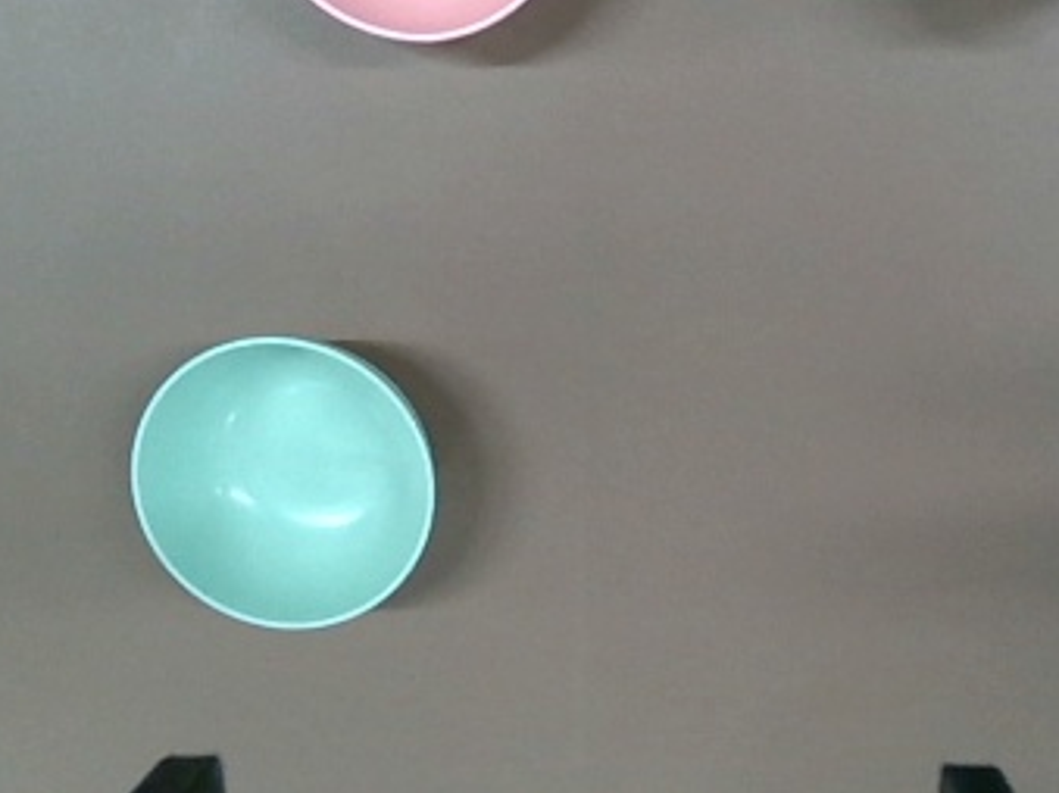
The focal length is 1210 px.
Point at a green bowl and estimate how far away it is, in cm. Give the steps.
Pixel: (279, 454)
Edges: (132, 483), (432, 483)
Size in pixels = 432 - 132 = 300 px
Physical size ≈ 13.6 cm
Distance from the camera = focal length × physical size / size in pixels = 1210 × 13.6 / 300 = 54.9 cm
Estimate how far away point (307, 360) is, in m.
0.569
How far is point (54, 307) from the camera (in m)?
0.581
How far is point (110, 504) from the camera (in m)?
0.602
